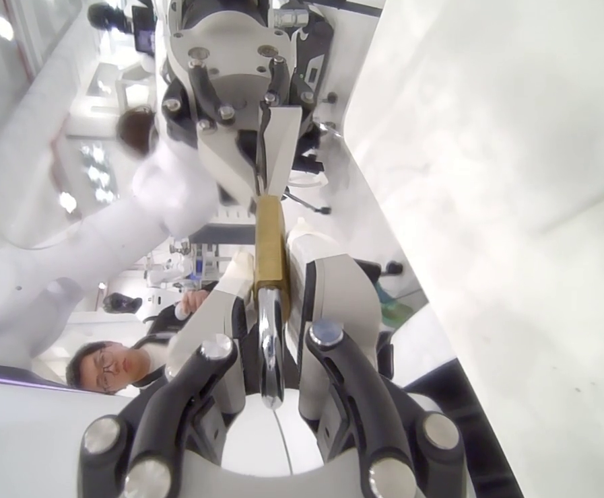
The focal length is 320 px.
Operator: What is the distance between the camera and the smooth steel shackle at (271, 354)?
Robot: 9.3 centimeters
Operator: how about the spot at pixel (588, 290), is it farther than 40 centimeters from the camera
Robot: nope
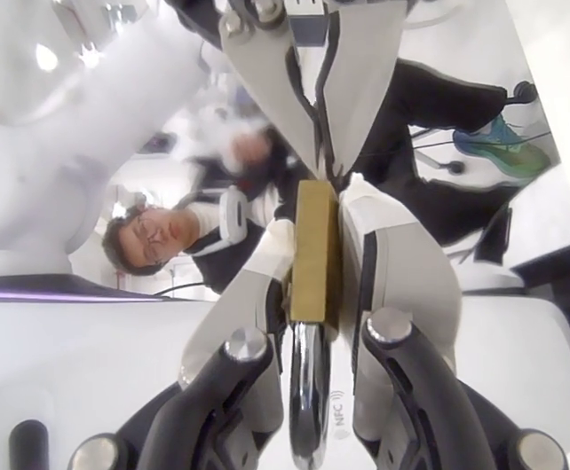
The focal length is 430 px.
Operator: What is the distance between the camera and the brass lock at (312, 265)?
Robot: 9.7 centimeters
Operator: how about the spot at pixel (326, 97), is it farther than 7.7 centimeters from the camera
Robot: yep
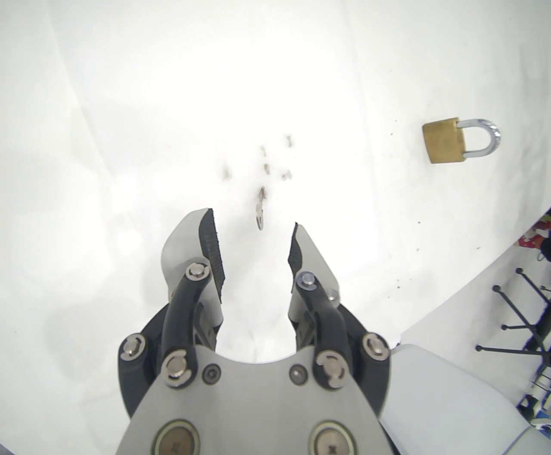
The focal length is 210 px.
Operator: What is the distance between the camera and the small silver key at (260, 210)?
Robot: 16.7 centimeters
Operator: how about the steel shackle at (483, 137), is it farther than 10 centimeters from the camera
Robot: yep
